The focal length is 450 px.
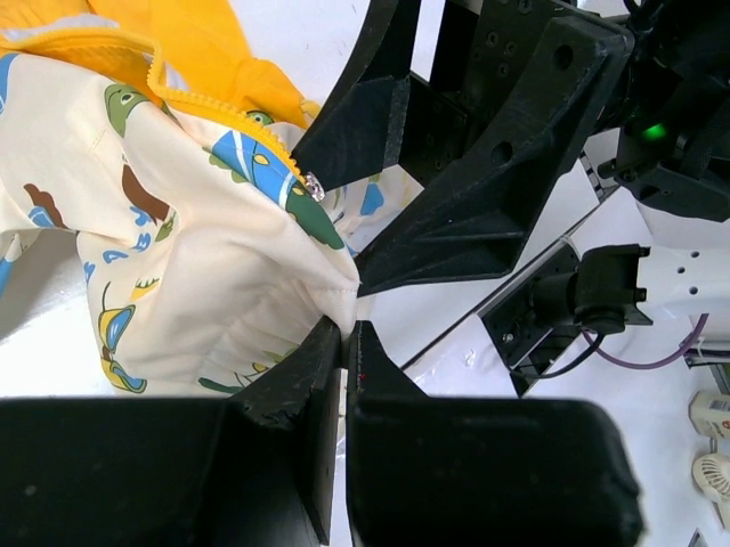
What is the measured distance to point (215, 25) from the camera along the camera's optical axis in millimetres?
392

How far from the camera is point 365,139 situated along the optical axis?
21.4 centimetres

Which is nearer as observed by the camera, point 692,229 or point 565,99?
point 565,99

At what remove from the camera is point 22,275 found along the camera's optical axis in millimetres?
317

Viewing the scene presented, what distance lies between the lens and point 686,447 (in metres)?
0.69

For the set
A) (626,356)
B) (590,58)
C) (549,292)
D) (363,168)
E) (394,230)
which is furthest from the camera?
(626,356)

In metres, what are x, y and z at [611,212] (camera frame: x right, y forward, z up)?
(0.371, 0.669, 0.098)

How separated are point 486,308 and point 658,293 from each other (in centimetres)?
17.3

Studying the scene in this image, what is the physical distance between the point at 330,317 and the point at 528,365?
46.8 cm

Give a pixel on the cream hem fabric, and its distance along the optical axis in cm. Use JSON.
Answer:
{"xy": [331, 291], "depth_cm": 13.7}

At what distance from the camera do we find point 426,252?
175 millimetres

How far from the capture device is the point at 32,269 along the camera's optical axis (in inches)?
12.62

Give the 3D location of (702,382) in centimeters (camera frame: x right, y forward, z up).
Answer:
(56.2, 73.9, -17.5)

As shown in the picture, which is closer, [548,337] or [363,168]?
[363,168]

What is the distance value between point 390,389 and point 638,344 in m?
0.71

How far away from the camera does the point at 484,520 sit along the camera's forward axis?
1.14 inches

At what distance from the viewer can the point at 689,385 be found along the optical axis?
721 mm

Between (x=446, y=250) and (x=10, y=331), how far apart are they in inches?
12.31
